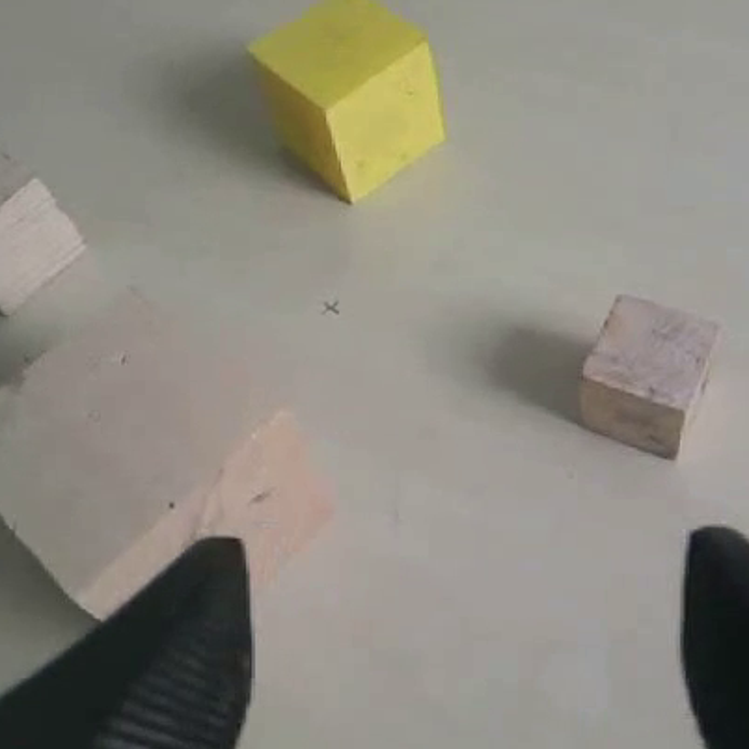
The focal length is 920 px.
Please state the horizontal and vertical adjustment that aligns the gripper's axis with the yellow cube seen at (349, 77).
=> 43 mm to the left and 43 mm up
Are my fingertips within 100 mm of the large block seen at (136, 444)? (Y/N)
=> N
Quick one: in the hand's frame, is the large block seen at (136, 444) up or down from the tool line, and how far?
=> 53 mm down
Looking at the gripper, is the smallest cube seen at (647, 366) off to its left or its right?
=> Right
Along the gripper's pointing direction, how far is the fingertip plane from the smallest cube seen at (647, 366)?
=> Approximately 196 mm
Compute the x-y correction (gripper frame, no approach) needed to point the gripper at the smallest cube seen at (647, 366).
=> 68 mm to the right and 46 mm down
